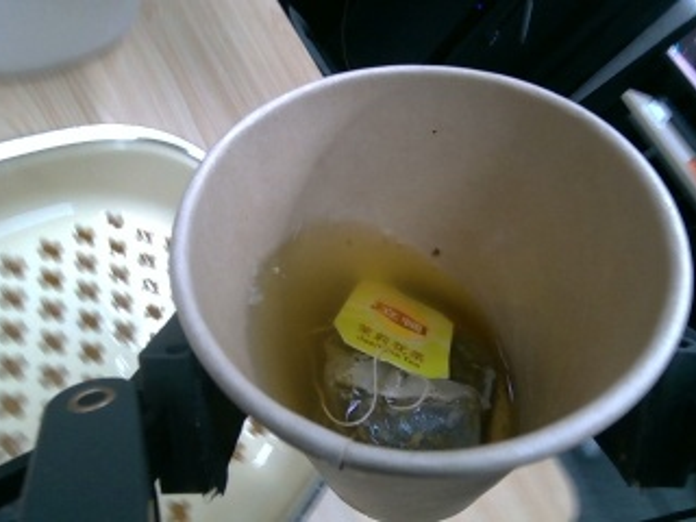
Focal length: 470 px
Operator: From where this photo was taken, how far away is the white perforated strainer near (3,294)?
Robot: around 14.7 cm
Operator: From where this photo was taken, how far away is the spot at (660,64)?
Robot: around 139.1 cm
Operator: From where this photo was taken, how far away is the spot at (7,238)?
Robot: around 15.4 cm
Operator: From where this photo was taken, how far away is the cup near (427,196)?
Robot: around 11.5 cm
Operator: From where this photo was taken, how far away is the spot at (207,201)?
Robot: around 7.6 cm
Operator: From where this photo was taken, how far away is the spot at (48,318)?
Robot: around 15.0 cm
